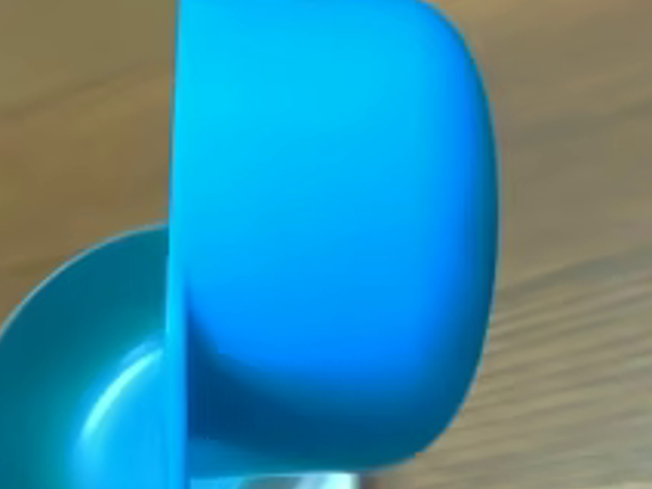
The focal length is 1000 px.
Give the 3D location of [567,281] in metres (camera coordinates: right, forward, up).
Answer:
(0.115, 0.498, -0.019)

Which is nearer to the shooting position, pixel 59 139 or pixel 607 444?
pixel 607 444

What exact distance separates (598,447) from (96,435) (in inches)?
9.35

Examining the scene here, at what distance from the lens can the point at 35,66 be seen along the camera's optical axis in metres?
0.73

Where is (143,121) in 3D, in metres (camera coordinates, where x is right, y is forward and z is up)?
(-0.129, 0.697, 0.086)

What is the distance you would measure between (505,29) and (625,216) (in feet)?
0.54

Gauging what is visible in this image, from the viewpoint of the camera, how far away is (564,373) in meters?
0.47

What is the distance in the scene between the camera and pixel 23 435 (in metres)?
0.46

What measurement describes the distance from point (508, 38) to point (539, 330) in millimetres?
206

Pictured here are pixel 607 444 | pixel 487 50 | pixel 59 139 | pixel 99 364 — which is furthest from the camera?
pixel 59 139

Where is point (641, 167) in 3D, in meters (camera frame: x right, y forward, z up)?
(0.156, 0.523, 0.037)

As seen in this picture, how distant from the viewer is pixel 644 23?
581mm

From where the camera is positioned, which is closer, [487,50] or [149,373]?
[149,373]

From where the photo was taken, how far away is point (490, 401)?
0.47m

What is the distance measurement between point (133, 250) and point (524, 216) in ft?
0.66

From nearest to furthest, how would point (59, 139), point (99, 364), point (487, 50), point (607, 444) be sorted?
point (607, 444), point (99, 364), point (487, 50), point (59, 139)

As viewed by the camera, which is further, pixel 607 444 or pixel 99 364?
pixel 99 364

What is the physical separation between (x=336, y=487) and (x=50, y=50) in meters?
0.43

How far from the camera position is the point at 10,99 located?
29.93 inches

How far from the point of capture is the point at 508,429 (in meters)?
0.46

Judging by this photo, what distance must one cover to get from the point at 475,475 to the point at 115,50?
0.43 metres

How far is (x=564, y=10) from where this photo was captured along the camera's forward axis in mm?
609

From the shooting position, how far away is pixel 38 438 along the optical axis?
0.47 meters
